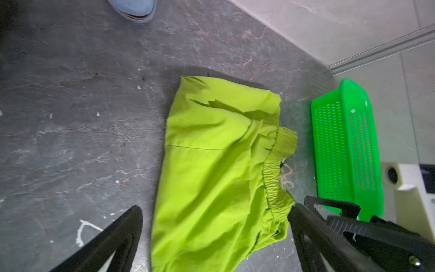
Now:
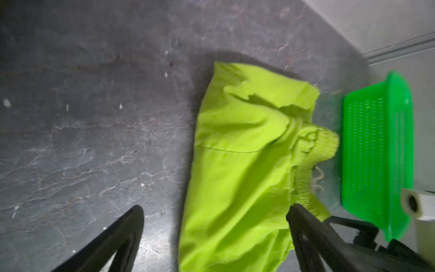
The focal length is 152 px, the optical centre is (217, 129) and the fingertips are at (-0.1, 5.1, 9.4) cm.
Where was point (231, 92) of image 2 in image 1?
[192, 98]
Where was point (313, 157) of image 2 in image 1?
[277, 154]
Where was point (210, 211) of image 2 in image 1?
[178, 201]
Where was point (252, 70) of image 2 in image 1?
[213, 81]
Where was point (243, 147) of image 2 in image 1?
[205, 144]
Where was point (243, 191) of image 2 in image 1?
[209, 183]
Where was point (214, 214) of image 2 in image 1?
[183, 205]
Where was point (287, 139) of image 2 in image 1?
[248, 137]
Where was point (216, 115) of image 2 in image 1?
[181, 119]
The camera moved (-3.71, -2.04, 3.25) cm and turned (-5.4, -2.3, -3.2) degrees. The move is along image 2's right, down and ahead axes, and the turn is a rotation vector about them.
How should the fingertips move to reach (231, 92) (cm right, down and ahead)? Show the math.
Same point in image 1: (192, 98)
Lens distortion: small
Corrected for the turn = (192, 98) rotated by (5.4, 2.3, 3.2) degrees = (200, 82)
Shift in x = 200 - 231 = -31 px
Pixels from centre = 200 - 217 = -17 px
Depth = (focal length * move right - pixels from centre * move ahead) / shift = (152 * (-3.71) - (-17) * 3.25) / (-31) = (-563.92 - (-55.25)) / (-31) = -508.67 / (-31) = 16.4 cm
Right of the camera: about 1.5 cm
Down from the camera: about -3.7 cm
From the fingertips = (right, down, depth) - fingertips = (1.5, -3.7, 16.4) - (-0.1, 5.1, 9.4) = (1.6, -8.8, 7.0) cm
Between the fingers? no
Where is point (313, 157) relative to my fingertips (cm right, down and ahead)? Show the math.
Same point in image 1: (277, 154)
Lens distortion: small
Corrected for the turn = (277, 154) rotated by (5.4, 2.3, 3.2) degrees = (282, 143)
Shift in x = 282 - 313 = -31 px
Pixels from centre = 282 - 217 = 65 px
Depth = (focal length * move right - pixels from centre * move ahead) / shift = (152 * (-3.71) - 65 * 3.25) / (-31) = (-563.92 - 211.25) / (-31) = -775.17 / (-31) = 25.0 cm
Right of the camera: about 15.8 cm
Down from the camera: about 4.3 cm
From the fingertips = (right, down, depth) - fingertips = (15.8, 4.3, 25.0) - (-0.1, 5.1, 9.4) = (15.9, -0.8, 15.6) cm
Between the fingers? no
